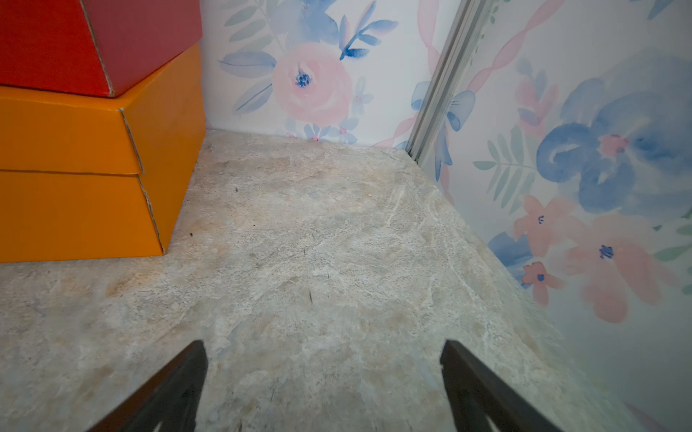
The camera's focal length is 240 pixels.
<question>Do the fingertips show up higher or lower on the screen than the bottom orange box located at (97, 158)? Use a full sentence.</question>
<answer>The fingertips are lower in the photo.</answer>
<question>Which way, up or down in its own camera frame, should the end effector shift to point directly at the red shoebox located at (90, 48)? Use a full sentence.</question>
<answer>Per the wrist feed, pointing the jaws at the red shoebox located at (90, 48) needs a move up.</answer>
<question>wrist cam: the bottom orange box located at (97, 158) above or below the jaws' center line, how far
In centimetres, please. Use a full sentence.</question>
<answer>In the gripper's frame, the bottom orange box located at (97, 158) sits relative to its pointing line, up or down, at 5.1 centimeters up.</answer>
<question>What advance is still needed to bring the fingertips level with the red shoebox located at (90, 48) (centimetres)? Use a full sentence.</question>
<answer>The forward offset of the red shoebox located at (90, 48) from the gripper's fingertips along the gripper's axis is 8.3 centimeters.</answer>
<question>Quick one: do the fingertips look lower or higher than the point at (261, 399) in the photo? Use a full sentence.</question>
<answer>In the photo, the fingertips appear higher than the point at (261, 399).</answer>
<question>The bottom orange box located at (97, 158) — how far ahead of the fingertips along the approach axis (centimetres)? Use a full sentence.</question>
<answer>Projected onto the approach axis, the distance from the fingertips to the bottom orange box located at (97, 158) comes to 8.4 centimeters.</answer>
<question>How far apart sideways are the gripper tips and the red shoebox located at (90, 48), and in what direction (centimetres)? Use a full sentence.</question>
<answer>The side-to-side move that centers the gripper on the red shoebox located at (90, 48) is 12.4 centimeters to the left.</answer>
